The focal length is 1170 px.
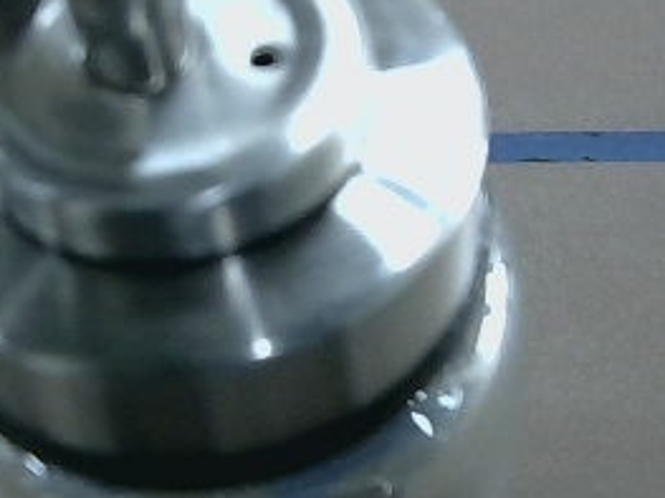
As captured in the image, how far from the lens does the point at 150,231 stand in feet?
0.29

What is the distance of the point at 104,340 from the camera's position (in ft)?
0.29

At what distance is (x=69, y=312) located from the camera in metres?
0.09

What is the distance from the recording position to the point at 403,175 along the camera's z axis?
0.09 m

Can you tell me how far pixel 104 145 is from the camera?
89mm

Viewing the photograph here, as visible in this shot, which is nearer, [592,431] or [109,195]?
[109,195]

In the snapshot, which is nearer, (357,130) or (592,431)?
(357,130)

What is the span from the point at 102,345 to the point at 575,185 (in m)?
0.23

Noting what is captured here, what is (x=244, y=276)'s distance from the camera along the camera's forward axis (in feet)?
0.29

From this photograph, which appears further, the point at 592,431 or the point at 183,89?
the point at 592,431

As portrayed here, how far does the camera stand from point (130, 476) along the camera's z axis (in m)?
0.10

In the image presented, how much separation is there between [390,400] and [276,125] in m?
0.03

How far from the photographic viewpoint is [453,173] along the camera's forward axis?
95mm

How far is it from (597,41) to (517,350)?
0.371 ft

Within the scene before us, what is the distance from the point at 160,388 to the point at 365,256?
0.73 inches

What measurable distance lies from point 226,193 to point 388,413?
0.080 ft

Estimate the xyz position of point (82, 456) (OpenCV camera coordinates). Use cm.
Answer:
(-2.1, 1.7, 9.5)

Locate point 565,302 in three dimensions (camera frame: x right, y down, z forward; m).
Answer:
(0.055, 0.013, 0.281)

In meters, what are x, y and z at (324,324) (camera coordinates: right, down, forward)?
(-0.001, 0.006, 0.089)

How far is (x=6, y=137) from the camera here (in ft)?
0.30
